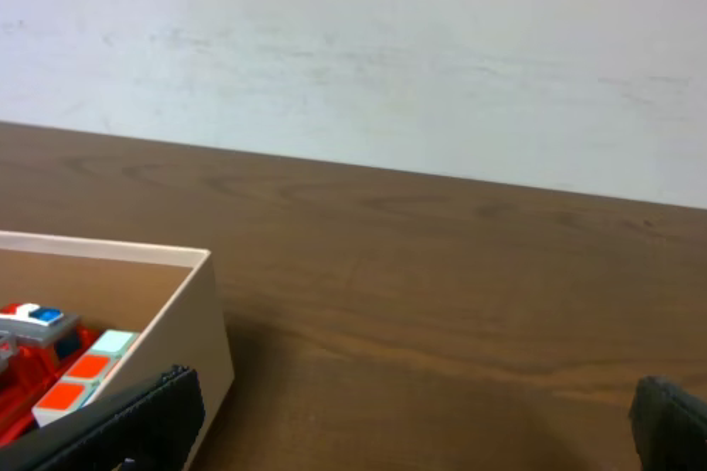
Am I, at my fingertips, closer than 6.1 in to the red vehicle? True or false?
False
